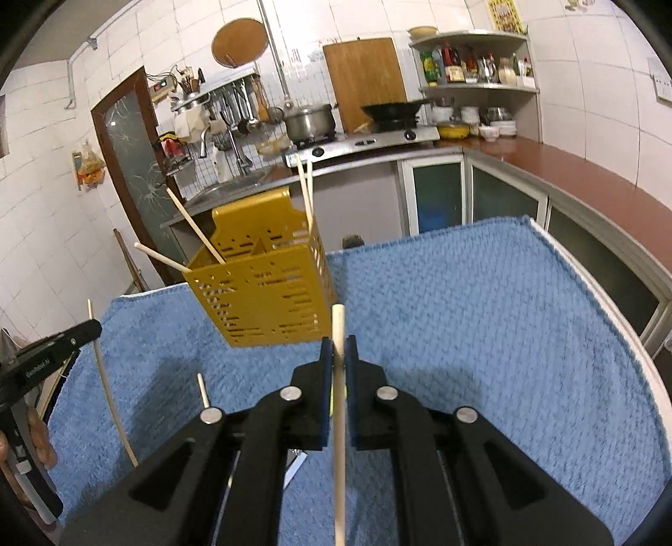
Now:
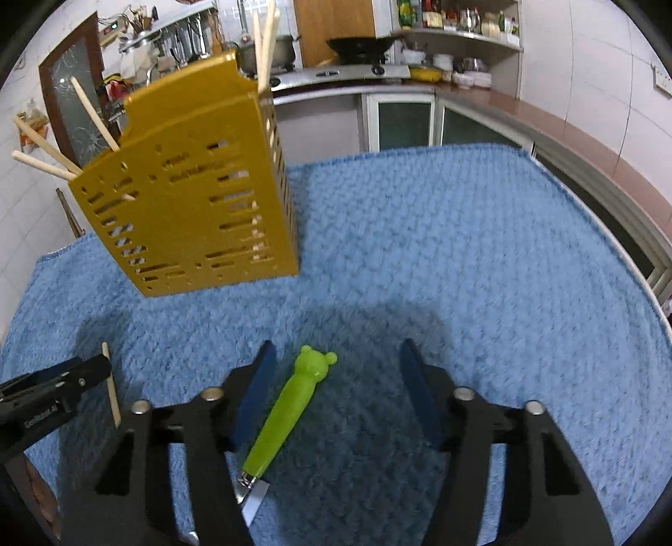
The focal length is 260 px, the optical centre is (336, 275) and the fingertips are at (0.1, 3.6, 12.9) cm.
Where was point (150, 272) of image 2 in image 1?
[238, 332]
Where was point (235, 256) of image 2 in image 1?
[298, 327]
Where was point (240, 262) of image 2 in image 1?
[300, 331]
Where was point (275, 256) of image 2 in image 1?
[322, 329]
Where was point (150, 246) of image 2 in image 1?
[241, 317]
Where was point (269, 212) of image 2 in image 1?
[319, 305]
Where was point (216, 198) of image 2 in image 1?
[287, 296]
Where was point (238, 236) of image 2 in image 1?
[300, 316]
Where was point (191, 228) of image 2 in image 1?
[271, 310]
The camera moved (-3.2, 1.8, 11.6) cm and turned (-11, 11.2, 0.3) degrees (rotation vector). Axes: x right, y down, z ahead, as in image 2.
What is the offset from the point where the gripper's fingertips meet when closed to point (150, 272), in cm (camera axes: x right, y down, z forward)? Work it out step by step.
Same point in image 1: (238, 332)
Lens distortion: too large to triangulate
Depth ≈ 17.2 cm
Right of the camera ≈ -15.2 cm
Down from the camera ≈ -0.2 cm
Offset = (right, down, depth) − fingertips = (-15.2, -0.2, 17.2) − (0.1, 3.6, 12.9) = (-15.3, -3.8, 4.3) cm
Between the fingers? no
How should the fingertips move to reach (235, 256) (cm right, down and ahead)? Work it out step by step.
Same point in image 1: (298, 327)
Lens distortion: too large to triangulate
Depth ≈ 17.4 cm
Right of the camera ≈ -7.2 cm
Down from the camera ≈ -1.4 cm
Offset = (right, down, depth) − fingertips = (-7.2, -1.4, 17.4) − (0.1, 3.6, 12.9) = (-7.3, -5.0, 4.5) cm
Between the fingers? no
